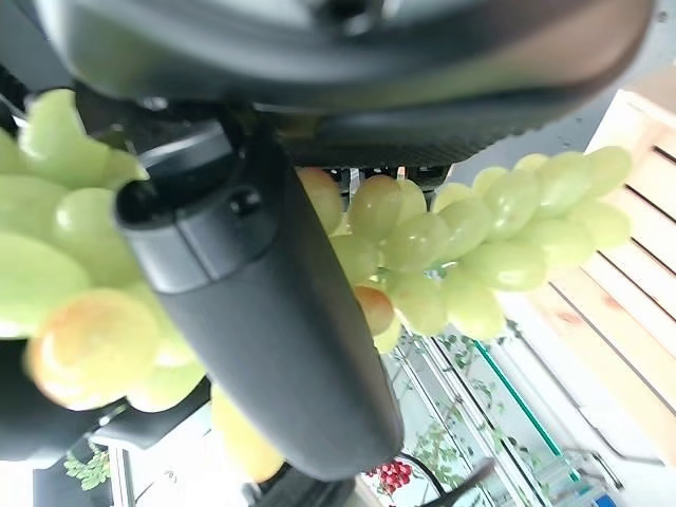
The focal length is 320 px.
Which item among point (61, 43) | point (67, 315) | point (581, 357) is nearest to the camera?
point (61, 43)

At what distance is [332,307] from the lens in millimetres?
61

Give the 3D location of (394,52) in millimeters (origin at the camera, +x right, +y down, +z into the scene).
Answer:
(8, -29, 44)

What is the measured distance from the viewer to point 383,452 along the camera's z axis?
0.073 metres

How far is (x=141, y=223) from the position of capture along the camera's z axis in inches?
1.91

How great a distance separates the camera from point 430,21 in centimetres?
4.1

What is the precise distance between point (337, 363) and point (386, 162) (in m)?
0.047

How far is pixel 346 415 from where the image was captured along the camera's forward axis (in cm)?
6.6

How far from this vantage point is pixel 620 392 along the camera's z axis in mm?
456

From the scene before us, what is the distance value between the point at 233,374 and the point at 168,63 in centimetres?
5.0

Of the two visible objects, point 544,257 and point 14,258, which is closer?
point 14,258

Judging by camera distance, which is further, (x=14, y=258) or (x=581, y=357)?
(x=581, y=357)

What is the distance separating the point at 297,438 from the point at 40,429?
0.065m

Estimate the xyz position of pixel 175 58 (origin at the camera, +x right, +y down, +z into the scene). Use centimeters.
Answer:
(-2.1, -2.7, 4.2)

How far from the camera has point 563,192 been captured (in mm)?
104

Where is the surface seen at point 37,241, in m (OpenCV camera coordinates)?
(-0.067, -0.005, 0.071)

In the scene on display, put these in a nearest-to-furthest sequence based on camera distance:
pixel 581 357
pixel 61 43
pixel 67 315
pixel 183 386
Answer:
pixel 61 43 < pixel 67 315 < pixel 183 386 < pixel 581 357

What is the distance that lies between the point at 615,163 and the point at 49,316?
0.516 feet

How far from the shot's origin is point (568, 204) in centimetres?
10.5

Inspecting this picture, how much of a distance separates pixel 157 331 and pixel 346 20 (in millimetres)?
66

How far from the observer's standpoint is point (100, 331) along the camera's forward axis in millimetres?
60

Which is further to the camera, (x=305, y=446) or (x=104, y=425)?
(x=104, y=425)

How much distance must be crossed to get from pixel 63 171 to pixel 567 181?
0.143m
